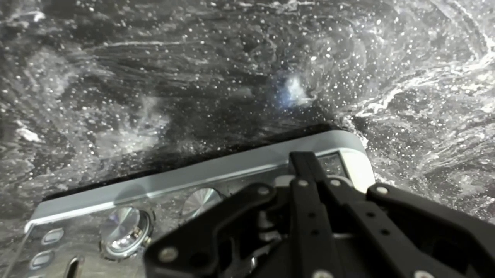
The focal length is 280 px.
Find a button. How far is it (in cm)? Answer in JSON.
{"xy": [54, 234], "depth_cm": 19.6}
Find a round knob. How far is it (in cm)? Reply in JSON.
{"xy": [126, 227], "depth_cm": 17.2}
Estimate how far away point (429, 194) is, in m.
0.259
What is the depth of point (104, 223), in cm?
17.5
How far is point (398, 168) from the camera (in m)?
0.231
